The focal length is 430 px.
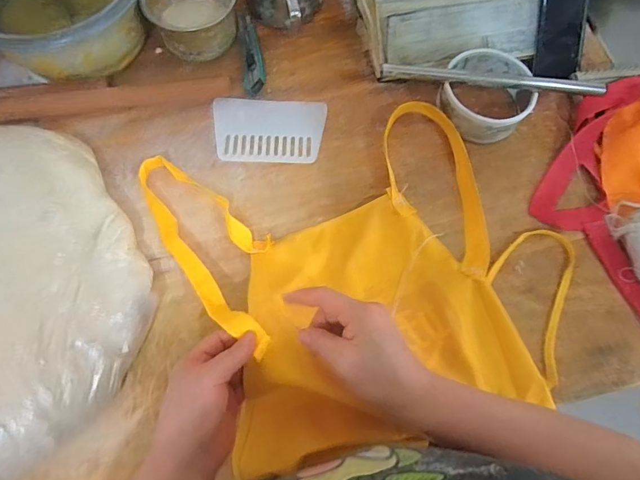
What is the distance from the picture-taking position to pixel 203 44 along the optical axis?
622 millimetres

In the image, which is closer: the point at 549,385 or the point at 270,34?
the point at 549,385

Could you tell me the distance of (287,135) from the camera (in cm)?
61.0

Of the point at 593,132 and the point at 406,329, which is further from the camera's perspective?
the point at 593,132

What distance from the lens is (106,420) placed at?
0.483 metres

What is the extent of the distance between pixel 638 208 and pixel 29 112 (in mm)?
843

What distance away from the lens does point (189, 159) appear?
0.592 m

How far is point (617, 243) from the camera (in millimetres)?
588

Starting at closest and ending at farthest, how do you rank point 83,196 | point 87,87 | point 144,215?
point 83,196 → point 144,215 → point 87,87

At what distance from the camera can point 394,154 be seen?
617mm

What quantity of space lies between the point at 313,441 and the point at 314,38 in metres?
0.570

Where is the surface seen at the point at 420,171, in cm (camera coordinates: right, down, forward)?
(14.5, -10.1, 60.1)

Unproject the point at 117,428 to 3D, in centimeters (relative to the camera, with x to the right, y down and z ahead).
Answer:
(-21.9, 20.1, 48.7)

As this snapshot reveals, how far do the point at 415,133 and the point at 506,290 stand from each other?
0.252 m

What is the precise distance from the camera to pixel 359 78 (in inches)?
25.42

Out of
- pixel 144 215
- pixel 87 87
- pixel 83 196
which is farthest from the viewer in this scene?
pixel 87 87

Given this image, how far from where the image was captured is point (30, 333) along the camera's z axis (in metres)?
0.441

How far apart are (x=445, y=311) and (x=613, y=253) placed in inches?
10.32

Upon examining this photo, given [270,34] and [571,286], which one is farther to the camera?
[270,34]

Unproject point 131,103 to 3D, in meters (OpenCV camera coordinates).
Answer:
(-0.280, -0.207, 0.628)

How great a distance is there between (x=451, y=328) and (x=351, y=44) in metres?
0.461

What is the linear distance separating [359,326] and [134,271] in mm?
280

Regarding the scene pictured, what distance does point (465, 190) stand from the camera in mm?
585
